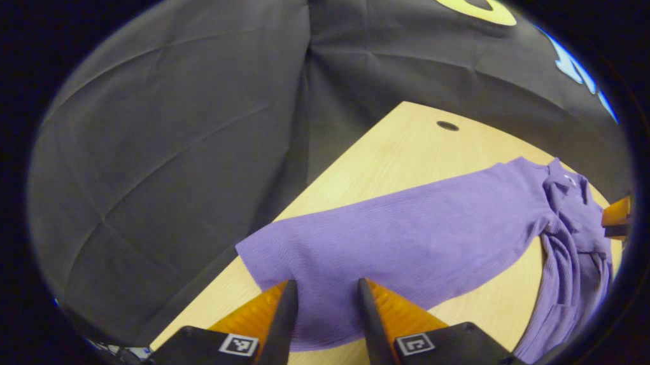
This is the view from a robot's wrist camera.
- Give the 3D distance separating the pale wooden table at 380,159 and pixel 216,203. (in millimeters) Digits only.
= 588
- is the pale wooden table at 380,159 further away than 200 mm from cam
= Yep.
- Give the depth of the purple sleeve at 405,248 relative to the camera. (in millimeters) Digits only.
= 159
- What's the distance from my viewpoint to pixel 495,135 in millimeters? Digits only.
= 419
- Need the farther of pixel 364,233 and pixel 302,298 from the camera.
= pixel 364,233
